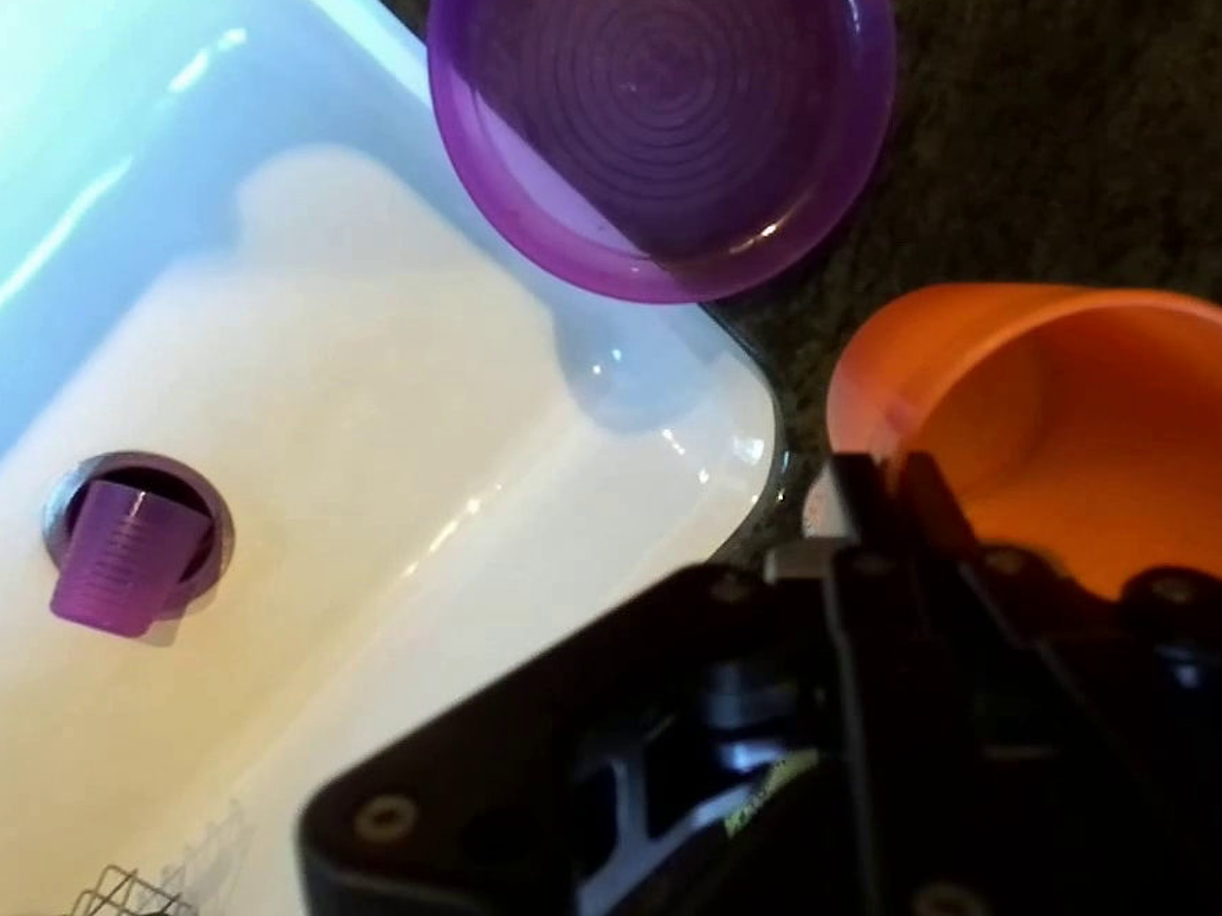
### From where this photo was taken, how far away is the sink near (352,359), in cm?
65 cm.

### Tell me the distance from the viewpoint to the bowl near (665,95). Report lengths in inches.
17 in.

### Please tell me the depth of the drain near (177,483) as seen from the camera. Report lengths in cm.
66 cm.

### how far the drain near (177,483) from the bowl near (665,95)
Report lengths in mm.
435 mm.

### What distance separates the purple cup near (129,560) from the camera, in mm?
652 mm.

